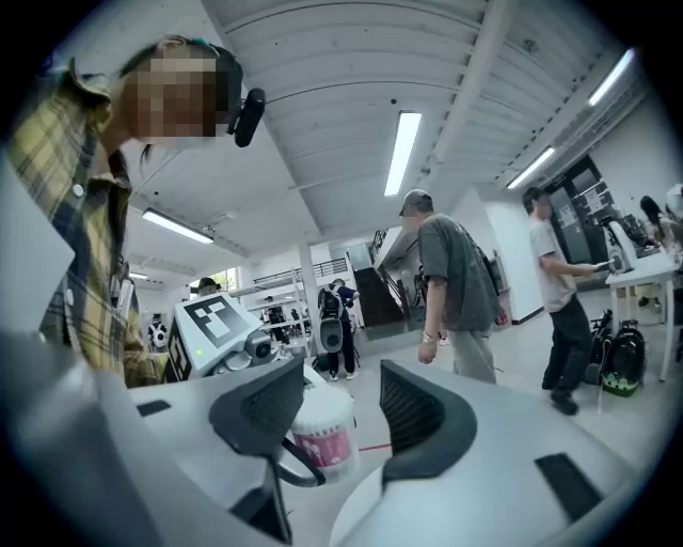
Question: depth of the spot at pixel <385, 213> relative to the spot at pixel <336, 189>, how much more
(A) 3.09 m
(B) 5.63 m
(C) 1.69 m
(D) 0.93 m
Answer: D

Question: need distance the spot at pixel <336, 189> to the spot at pixel <472, 253>
(A) 3.86 m
(B) 2.21 m
Answer: B

Question: How long would a straight line from the spot at pixel <385, 213> to the spot at pixel <298, 217> be?
(A) 6.57 m
(B) 4.29 m
(C) 2.80 m
(D) 1.83 m
Answer: D

Question: Next: the spot at pixel <301, 223> or the spot at pixel <472, 253>, which is closer to the camera?
(A) the spot at pixel <472, 253>
(B) the spot at pixel <301, 223>
Answer: A

Question: Find the depth of the spot at pixel <298, 217>.
(A) 1.50 m
(B) 2.81 m
Answer: B

Question: Which one is farther, camera-wise: the spot at pixel <421, 205> or the spot at pixel <410, 339>?
(A) the spot at pixel <421, 205>
(B) the spot at pixel <410, 339>
Answer: B

